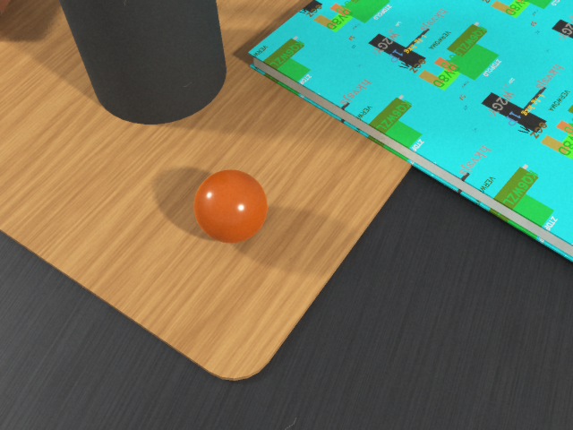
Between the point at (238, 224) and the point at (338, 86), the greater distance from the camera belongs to the point at (338, 86).
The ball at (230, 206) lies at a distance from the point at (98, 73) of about ten centimetres.
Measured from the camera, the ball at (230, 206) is twenty-seven centimetres away.
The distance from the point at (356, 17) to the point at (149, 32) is twelve centimetres.
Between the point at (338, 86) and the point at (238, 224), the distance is ten centimetres.
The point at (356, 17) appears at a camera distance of thirty-five centimetres.
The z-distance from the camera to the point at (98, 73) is thirty-one centimetres.
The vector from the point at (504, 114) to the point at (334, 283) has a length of eleven centimetres.
